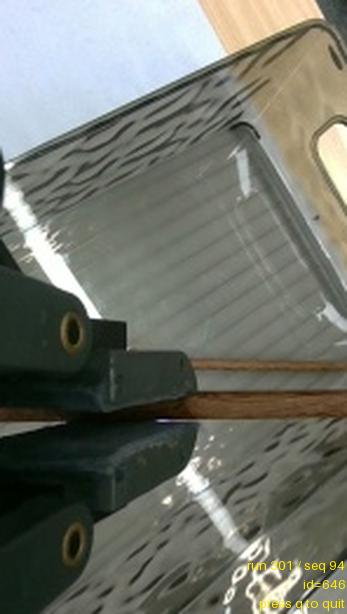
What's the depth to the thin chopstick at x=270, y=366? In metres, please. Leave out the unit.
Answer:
0.264
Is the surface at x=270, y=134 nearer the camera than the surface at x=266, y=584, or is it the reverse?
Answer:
surface at x=266, y=584
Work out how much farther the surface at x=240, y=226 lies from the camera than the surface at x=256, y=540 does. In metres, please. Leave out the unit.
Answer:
0.105
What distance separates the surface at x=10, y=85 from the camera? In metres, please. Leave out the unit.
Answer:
0.254
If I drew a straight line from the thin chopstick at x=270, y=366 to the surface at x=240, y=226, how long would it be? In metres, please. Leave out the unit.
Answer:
0.076
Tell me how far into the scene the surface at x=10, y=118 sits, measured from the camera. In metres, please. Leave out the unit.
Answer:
0.251
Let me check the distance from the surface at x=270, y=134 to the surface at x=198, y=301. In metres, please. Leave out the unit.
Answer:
0.100
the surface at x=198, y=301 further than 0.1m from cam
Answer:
yes
